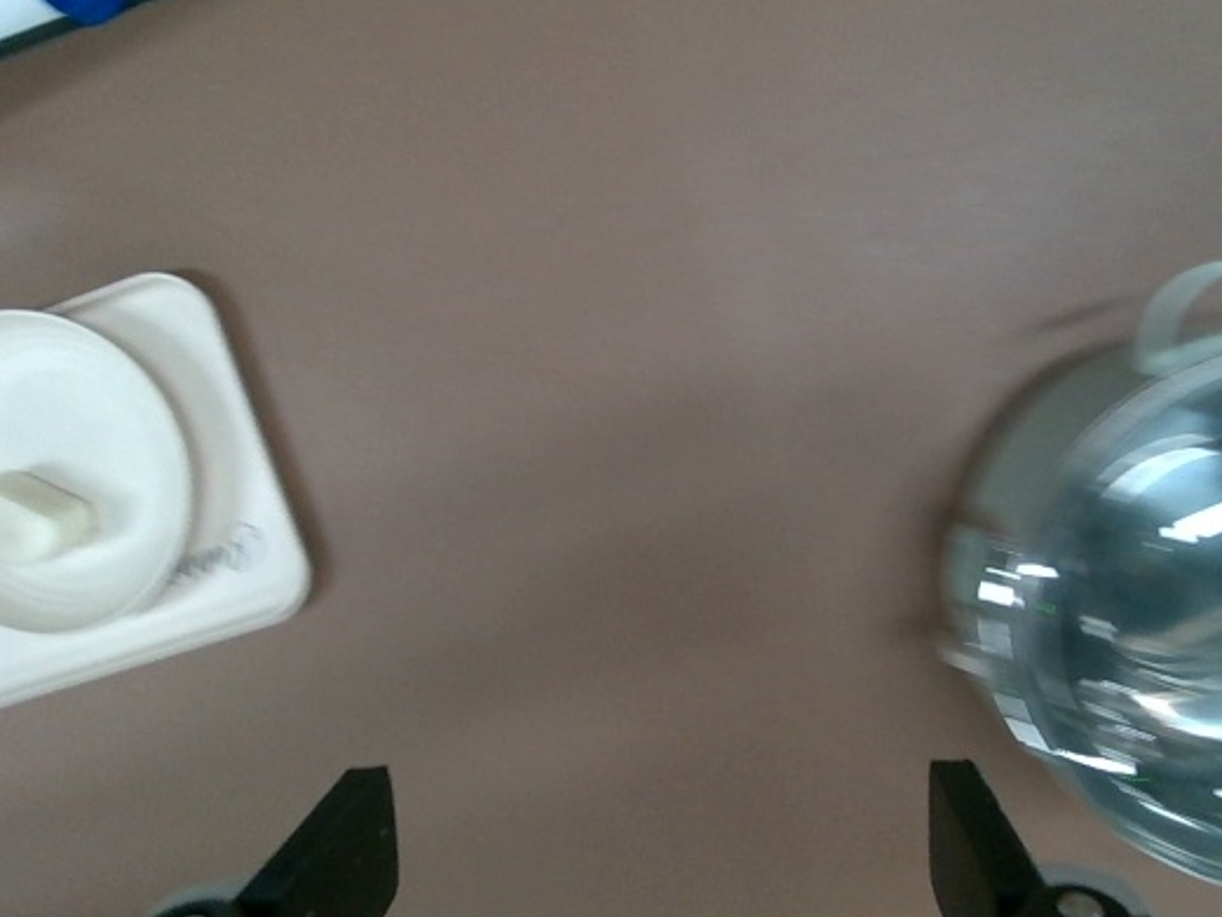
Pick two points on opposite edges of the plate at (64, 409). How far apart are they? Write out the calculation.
True size ≈ 18.8 cm
Opposite edges: (80, 327), (80, 627)
Size in the image = 627 - 327 = 300 px
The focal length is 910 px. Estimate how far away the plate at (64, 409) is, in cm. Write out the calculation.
Distance = focal length × true size / size in the image = 910 × 18.8 / 300 = 57.0 cm
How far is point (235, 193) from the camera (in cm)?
52.5
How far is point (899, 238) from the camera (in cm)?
49.3
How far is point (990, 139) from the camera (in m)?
0.481
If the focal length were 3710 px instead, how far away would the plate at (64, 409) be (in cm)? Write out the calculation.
Distance = focal length × true size / size in the image = 3710 × 18.8 / 300 = 232.5 cm
